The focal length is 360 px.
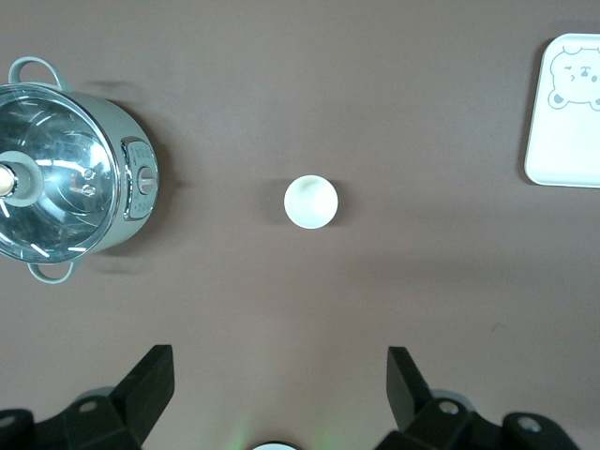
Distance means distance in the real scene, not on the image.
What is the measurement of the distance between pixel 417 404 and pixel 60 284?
2.382 ft

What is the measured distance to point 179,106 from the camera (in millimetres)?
587

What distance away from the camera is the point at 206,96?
58.2 centimetres

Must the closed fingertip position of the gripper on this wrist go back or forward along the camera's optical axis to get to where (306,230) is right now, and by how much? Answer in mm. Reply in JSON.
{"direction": "forward", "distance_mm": 450}

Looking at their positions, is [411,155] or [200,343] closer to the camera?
[411,155]

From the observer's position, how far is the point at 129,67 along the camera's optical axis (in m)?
0.58

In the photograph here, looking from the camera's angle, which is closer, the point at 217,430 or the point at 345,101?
the point at 345,101

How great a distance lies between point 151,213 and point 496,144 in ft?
1.90

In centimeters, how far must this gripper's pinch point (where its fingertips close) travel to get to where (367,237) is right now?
46.5

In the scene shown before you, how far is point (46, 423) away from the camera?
4.20 inches

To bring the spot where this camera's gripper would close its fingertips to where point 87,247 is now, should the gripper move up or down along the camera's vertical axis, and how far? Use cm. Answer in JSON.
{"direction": "up", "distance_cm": 3.7}

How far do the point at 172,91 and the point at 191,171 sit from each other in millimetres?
130

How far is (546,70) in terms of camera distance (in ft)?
1.79

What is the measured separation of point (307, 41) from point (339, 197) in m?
0.25

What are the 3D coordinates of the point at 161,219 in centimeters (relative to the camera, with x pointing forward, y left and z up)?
(62.5, 24.3, 1.6)

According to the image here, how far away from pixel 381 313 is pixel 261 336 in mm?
218

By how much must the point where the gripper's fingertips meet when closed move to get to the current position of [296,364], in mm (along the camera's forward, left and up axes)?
(498, 1, -185)

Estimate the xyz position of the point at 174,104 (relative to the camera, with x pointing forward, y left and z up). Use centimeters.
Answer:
(58.7, 20.8, 20.2)

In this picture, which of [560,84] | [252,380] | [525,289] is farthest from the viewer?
[252,380]

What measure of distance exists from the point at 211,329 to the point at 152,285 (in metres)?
0.13

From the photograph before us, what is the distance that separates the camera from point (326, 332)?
2.123 ft

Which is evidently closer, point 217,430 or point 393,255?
point 393,255

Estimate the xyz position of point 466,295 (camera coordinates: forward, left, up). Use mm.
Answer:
(621, -280, -115)

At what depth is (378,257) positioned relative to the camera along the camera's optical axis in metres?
0.62

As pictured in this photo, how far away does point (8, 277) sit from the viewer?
2.164 feet

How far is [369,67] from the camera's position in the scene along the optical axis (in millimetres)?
561

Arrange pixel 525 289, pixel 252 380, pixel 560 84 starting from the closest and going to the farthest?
pixel 560 84, pixel 525 289, pixel 252 380
